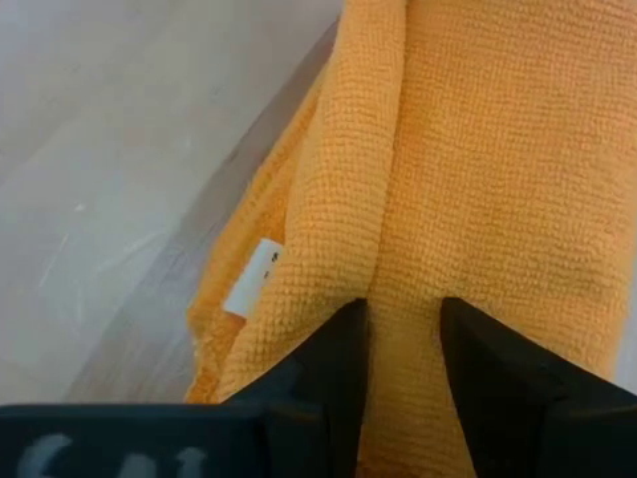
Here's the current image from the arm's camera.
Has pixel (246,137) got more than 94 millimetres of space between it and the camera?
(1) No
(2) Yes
(2)
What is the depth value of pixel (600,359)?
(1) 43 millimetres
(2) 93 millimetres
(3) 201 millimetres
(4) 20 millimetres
(2)
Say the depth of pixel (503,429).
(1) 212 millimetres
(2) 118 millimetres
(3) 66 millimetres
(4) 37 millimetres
(3)
